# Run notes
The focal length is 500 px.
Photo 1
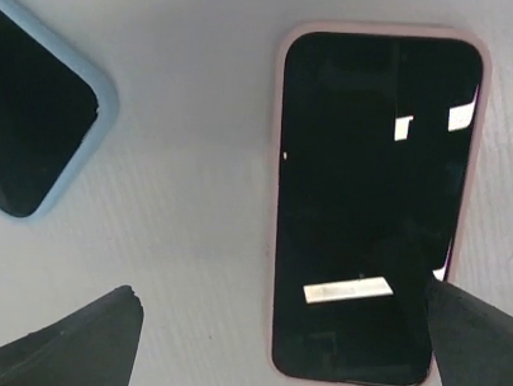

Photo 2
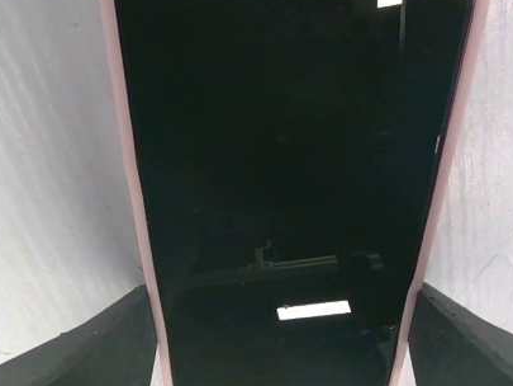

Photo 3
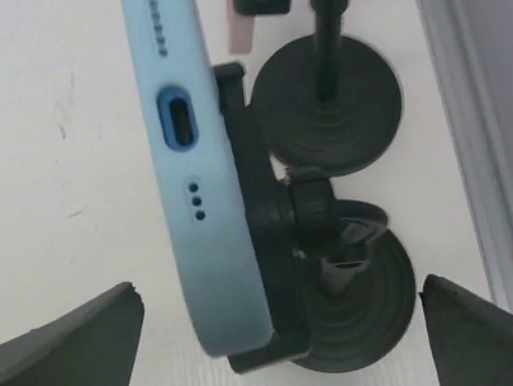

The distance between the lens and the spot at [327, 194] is 17 cm.
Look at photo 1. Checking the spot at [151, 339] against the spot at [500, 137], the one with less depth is the spot at [500, 137].
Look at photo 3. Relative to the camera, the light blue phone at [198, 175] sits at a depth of 12 cm.
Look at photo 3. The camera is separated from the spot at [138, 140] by 39 cm.
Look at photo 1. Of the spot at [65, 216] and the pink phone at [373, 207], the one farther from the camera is the spot at [65, 216].
